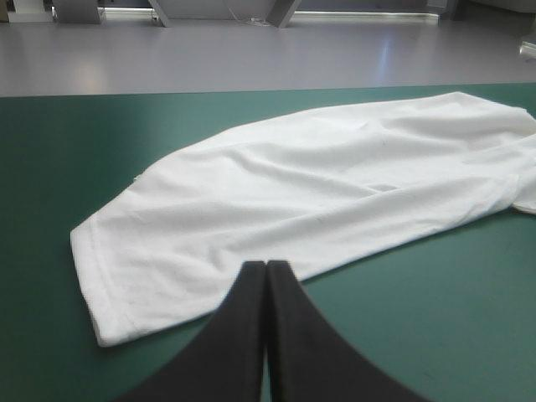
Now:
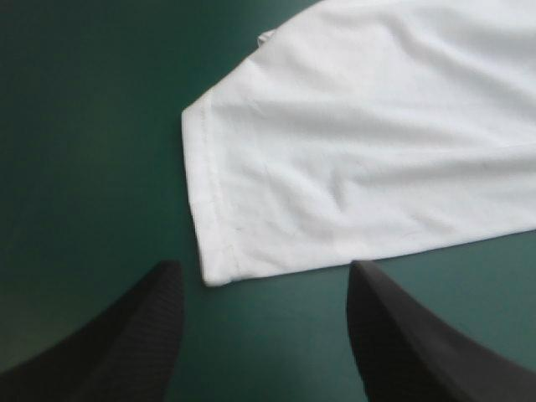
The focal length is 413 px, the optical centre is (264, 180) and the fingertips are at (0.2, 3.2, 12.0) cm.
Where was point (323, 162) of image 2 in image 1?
[200, 243]
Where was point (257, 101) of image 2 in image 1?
[137, 211]
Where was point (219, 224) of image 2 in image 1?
[112, 302]
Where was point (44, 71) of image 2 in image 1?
out of view
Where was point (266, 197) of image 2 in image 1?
[154, 276]
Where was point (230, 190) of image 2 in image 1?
[120, 278]
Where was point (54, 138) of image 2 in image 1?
out of view
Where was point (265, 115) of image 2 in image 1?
[145, 221]
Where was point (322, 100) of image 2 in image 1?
[190, 202]
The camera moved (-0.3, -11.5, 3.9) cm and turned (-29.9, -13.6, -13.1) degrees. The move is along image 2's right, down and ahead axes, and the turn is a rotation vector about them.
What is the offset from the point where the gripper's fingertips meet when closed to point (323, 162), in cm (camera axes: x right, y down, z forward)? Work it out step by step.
Same point in image 1: (200, 243)
Lens distortion: small
Without the rotation = (200, 243) rotated by (29.9, 13.6, 13.1) degrees = (312, 15)
Shift in y = 15 - 162 = -147 px
Pixels from centre = 15 - 180 = -165 px
Depth = (focal length * move down - pixels from centre * move ahead) / shift = (413 * (-11.5) - (-165) * 3.9) / (-147) = (-4749.5 - (-643.5)) / (-147) = -4106 / (-147) = 27.9 cm
Right of the camera = (x - centre x) * depth / focal length = (323 - 264) * 27.9 / 413 = 4.0 cm
Down from the camera = (y - centre y) * depth / focal length = (162 - 180) * 27.9 / 413 = -1.2 cm
Offset = (right, down, depth) - fingertips = (4.0, -1.2, 27.9) - (0.2, 3.2, 12.0) = (3.8, -4.4, 15.9) cm
If I closed now, would that point be between the fingertips? no
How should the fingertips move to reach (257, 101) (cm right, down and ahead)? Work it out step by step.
Same point in image 1: (137, 211)
Lens distortion: small
Without the rotation = (137, 211) rotated by (29.9, 13.6, 13.1) degrees = (254, -35)
Shift in y = -35 - 101 = -136 px
Pixels from centre = -35 - 180 = -215 px
Depth = (focal length * move down - pixels from centre * move ahead) / shift = (413 * (-11.5) - (-215) * 3.9) / (-136) = (-4749.5 - (-838.5)) / (-136) = -3911 / (-136) = 28.8 cm
Right of the camera = (x - centre x) * depth / focal length = (257 - 264) * 28.8 / 413 = -0.5 cm
Down from the camera = (y - centre y) * depth / focal length = (101 - 180) * 28.8 / 413 = -5.5 cm
Offset = (right, down, depth) - fingertips = (-0.5, -5.5, 28.8) - (0.2, 3.2, 12.0) = (-0.7, -8.7, 16.8) cm
If I closed now, would that point be between the fingertips? no
